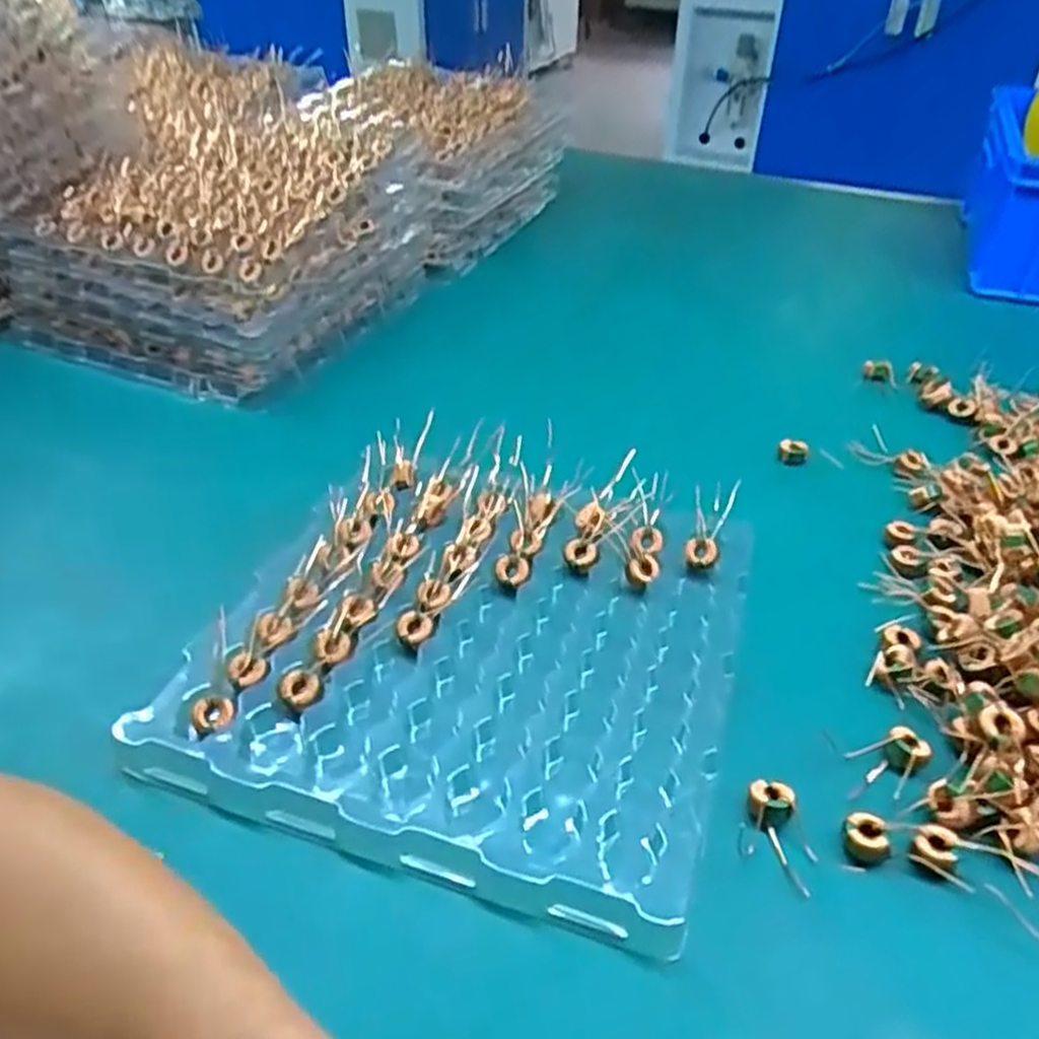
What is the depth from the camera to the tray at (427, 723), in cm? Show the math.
Opposite edges: (114, 722), (688, 919)
Actual size across the line of sight: about 36.2 cm
Apparent size = sqrt((688 - 114)^2 + (919 - 722)^2) = 607 px
Focal length: about 810 px
Depth = focal length * actual size / apparent size = 810 * 36.2 / 607 = 48.3 cm
